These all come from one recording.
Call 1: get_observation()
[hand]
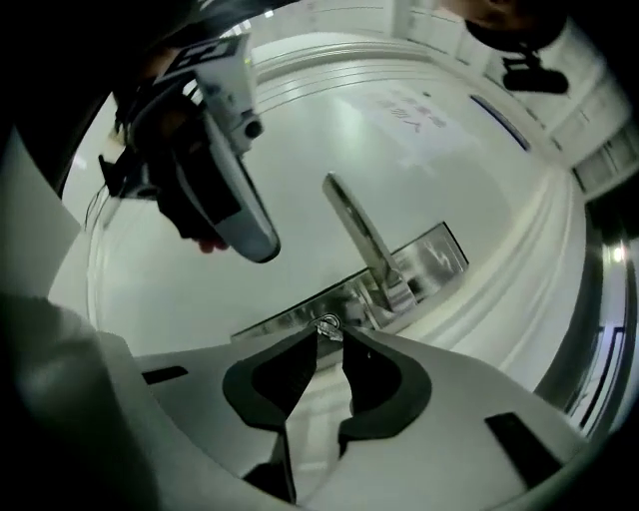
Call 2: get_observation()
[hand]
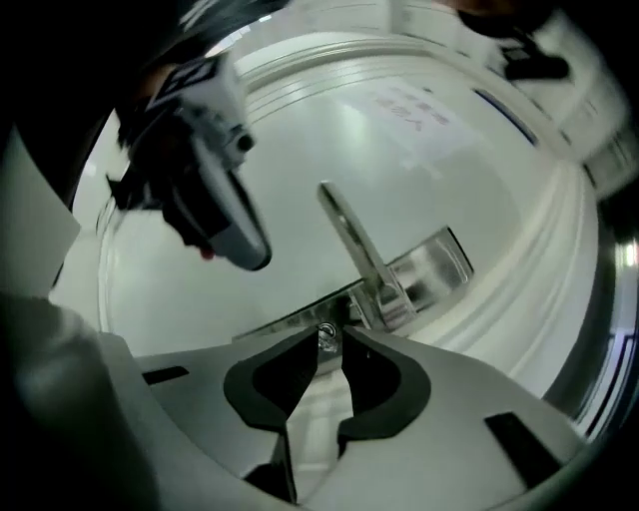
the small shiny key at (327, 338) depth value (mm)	149
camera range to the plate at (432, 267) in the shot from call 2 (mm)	154
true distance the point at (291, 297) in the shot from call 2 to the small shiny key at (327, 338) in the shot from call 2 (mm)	65
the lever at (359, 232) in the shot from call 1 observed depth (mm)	111
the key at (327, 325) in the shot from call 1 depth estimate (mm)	152
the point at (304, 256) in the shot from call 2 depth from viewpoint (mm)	189
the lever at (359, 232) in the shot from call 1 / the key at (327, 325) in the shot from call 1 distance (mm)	105
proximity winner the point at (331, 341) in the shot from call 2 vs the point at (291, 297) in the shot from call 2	point at (331, 341) in the shot from call 2
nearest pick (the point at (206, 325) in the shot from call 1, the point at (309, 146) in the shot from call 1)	point at (206, 325) in the shot from call 1
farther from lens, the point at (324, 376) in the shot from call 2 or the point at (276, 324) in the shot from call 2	point at (276, 324) in the shot from call 2
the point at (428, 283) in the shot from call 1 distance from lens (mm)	156
